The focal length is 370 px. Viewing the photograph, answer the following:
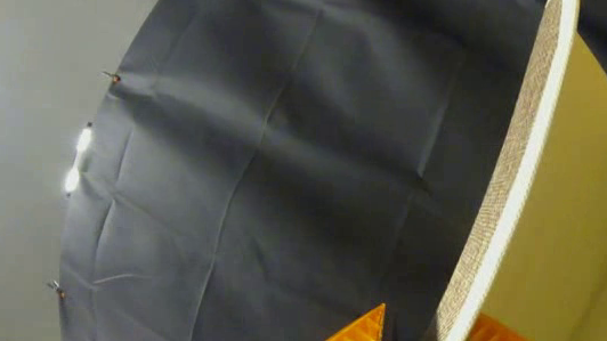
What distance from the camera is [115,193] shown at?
0.98m

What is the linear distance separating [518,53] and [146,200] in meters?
0.98

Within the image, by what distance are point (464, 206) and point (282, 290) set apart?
1.423 feet

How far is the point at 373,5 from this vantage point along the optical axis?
792mm

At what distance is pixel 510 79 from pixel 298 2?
0.57 metres

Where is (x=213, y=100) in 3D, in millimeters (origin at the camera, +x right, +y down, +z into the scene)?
(-231, -191, 907)

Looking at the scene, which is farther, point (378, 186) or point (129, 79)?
point (129, 79)

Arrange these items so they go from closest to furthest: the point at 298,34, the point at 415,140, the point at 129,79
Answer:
the point at 415,140 → the point at 298,34 → the point at 129,79

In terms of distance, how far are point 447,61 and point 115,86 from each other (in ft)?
3.21

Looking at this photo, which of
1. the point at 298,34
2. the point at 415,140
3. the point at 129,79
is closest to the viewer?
the point at 415,140

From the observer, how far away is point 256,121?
0.85 m

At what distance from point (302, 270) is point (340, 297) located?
9.9cm

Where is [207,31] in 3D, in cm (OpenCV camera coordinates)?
(-29.3, -42.7, 96.3)

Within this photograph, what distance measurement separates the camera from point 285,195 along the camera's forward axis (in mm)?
803

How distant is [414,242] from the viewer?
27.48 inches

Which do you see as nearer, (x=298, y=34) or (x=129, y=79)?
(x=298, y=34)

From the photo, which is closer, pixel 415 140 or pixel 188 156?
pixel 415 140

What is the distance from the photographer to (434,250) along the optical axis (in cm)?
68.3

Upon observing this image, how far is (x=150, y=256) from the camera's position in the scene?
0.91 metres

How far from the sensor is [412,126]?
72.7 cm

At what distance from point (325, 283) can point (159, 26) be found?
969mm

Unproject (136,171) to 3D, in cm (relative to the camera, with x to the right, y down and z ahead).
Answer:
(-46.7, 0.9, 96.3)

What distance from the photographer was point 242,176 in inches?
33.25
